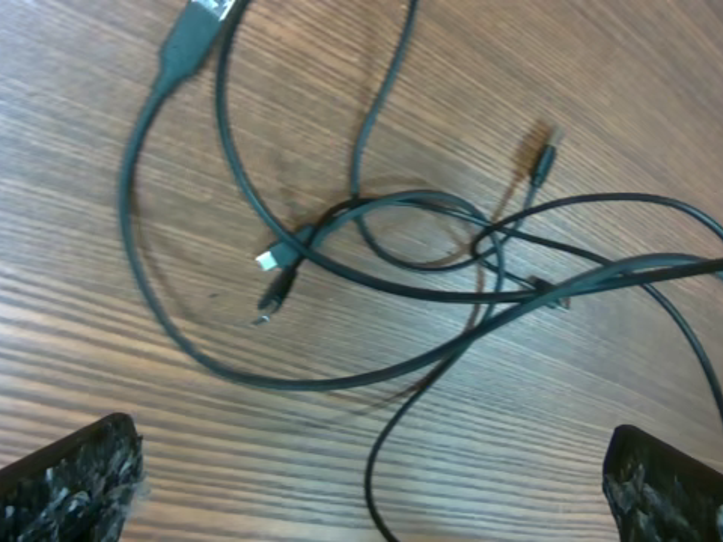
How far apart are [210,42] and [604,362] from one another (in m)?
0.313

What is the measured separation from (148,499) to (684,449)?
1.377 ft

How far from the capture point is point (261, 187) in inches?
8.70

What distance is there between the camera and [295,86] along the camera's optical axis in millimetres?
214

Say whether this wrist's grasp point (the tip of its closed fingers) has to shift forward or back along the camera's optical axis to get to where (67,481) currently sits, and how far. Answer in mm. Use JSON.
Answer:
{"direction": "back", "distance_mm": 20}

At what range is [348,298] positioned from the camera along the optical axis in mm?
251

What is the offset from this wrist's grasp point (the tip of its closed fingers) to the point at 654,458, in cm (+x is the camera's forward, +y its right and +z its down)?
(-1.7, 4.6, -0.3)

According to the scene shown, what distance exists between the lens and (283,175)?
223 mm

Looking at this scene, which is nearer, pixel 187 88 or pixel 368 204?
pixel 187 88

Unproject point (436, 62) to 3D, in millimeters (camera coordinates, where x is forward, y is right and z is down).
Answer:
(234, 36, -101)

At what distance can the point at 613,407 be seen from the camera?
1.167ft

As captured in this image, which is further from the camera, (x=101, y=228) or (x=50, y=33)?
(x=101, y=228)

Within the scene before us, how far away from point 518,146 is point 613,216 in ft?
0.297

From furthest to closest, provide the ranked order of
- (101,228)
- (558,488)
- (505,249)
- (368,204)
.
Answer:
(558,488)
(505,249)
(368,204)
(101,228)

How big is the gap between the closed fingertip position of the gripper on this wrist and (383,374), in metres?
0.178

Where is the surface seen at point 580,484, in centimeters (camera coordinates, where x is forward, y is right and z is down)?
(36.7, 16.8, 16.4)

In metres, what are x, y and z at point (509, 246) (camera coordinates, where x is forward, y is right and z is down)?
(0.279, 0.086, -0.014)

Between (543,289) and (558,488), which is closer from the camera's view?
(543,289)

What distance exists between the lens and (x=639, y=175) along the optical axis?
0.303 metres

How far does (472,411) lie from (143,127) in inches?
9.41

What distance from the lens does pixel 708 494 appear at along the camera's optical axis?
0.216ft

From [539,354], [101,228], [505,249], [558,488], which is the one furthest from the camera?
[558,488]

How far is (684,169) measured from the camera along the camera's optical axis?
0.316m

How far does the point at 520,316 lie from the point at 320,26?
0.641 ft

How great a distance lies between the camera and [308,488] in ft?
0.902

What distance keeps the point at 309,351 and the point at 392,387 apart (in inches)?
2.23

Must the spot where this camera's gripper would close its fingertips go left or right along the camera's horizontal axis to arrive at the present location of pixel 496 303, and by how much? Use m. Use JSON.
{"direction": "right", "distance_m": 0.077}
